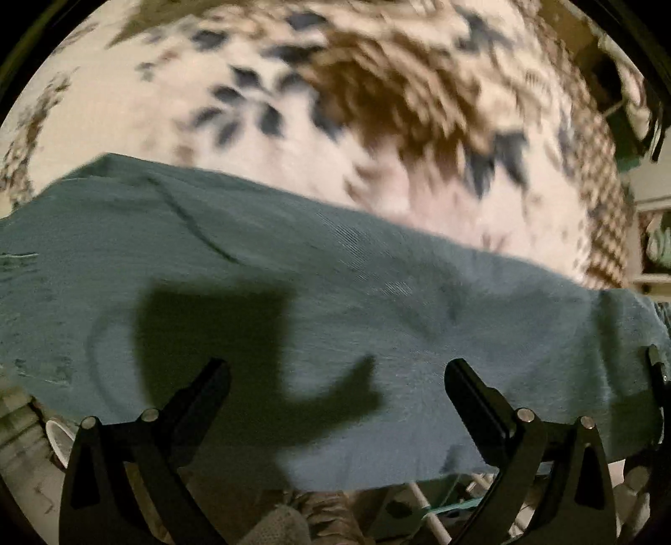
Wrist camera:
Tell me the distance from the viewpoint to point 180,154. 129 mm.
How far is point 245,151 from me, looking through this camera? 136 mm.
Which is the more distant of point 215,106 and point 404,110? Point 404,110.
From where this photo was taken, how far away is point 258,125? 136 mm.
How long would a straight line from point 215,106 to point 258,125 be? 39 mm.
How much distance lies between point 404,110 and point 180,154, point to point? 158 mm.
